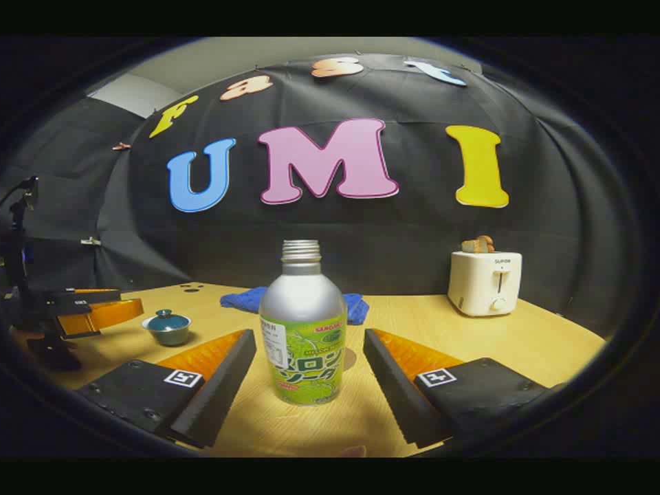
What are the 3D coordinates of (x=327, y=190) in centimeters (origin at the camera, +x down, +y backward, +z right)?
(-17.1, -55.9, -0.4)

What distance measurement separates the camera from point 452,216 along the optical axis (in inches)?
21.06

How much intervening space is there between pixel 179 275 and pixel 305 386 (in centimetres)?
73.5

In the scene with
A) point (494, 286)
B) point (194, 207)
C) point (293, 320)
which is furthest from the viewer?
point (194, 207)

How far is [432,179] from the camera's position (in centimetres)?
51.8

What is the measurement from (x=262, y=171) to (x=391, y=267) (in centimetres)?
47.3

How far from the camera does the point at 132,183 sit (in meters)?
0.611

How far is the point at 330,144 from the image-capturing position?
0.526 m

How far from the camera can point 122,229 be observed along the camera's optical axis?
1.931ft

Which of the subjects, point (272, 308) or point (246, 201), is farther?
point (246, 201)

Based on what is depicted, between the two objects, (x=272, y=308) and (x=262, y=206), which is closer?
(x=272, y=308)

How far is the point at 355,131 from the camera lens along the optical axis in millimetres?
510

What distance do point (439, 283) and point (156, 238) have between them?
1.002 m

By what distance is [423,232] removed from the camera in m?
0.557

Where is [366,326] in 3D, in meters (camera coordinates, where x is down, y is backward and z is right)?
(0.172, -0.394, 0.073)

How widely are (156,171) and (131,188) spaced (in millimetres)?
196

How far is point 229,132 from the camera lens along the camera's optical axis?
21.46 inches

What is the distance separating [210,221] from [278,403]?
626 millimetres

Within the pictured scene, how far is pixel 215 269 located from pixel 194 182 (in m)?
0.342

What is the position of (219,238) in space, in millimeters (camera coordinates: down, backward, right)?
(-35, -630, -346)

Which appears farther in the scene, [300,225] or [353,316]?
[300,225]

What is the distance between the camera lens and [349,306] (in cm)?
45.2

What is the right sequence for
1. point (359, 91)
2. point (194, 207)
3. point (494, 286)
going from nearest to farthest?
point (494, 286) < point (359, 91) < point (194, 207)
